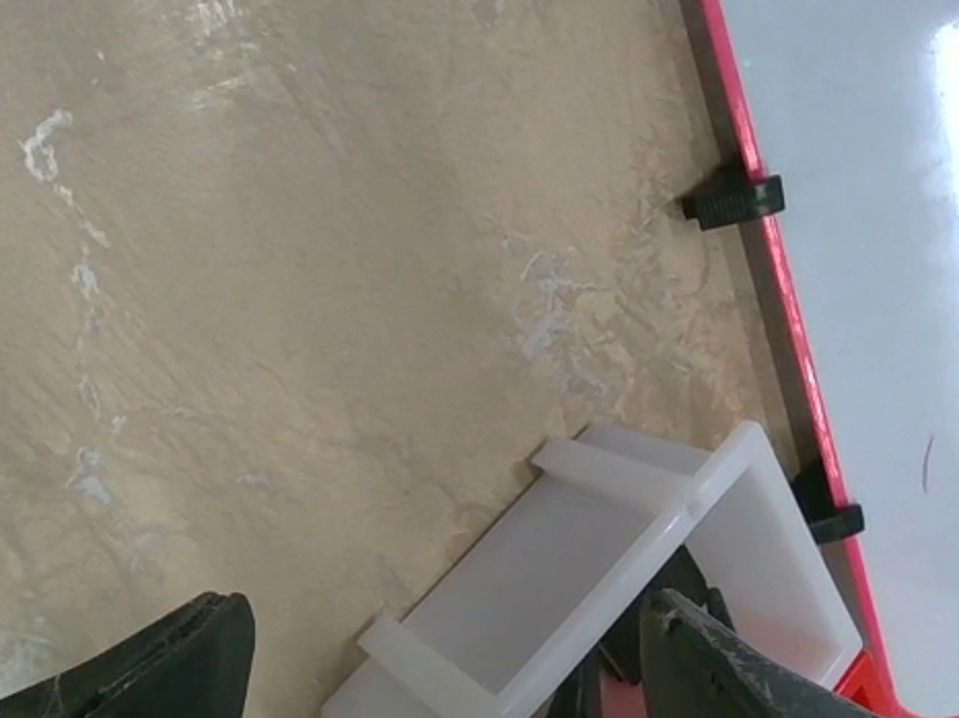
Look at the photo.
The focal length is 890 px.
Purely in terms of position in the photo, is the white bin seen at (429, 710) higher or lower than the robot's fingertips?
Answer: lower
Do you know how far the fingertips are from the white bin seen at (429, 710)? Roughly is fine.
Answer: 5 inches
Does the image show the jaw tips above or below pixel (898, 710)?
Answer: above
